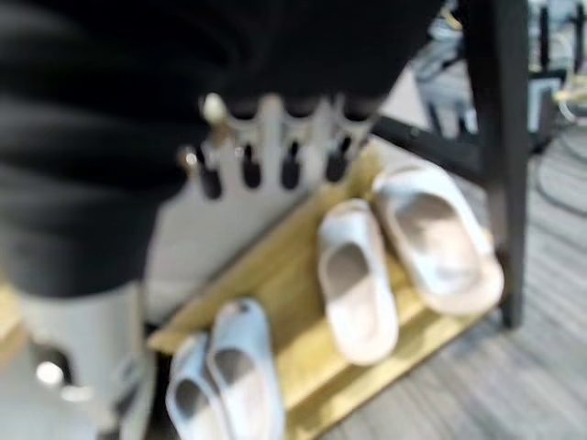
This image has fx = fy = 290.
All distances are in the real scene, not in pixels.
Quick check: how far is point (183, 236) from point (495, 186)? No need to be exact.
Roughly 47 cm.
What depth does the camera see point (107, 418) at? No need to be exact.
Roughly 14 cm.
How far would I have to move to get from point (319, 237) to point (107, 418) in a straight line? No need to be exact.
Roughly 40 cm.
